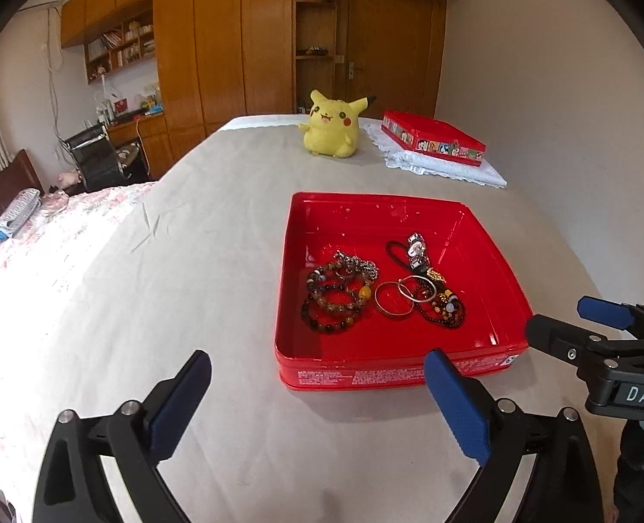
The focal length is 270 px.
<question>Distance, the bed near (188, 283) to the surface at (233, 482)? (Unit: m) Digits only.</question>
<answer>0.236</answer>
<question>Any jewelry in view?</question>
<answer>Yep.</answer>
